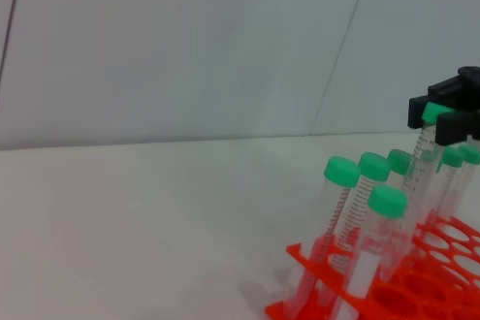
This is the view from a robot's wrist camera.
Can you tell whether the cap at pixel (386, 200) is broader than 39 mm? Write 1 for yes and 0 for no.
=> 0
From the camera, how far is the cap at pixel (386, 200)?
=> 33.1 cm or so.
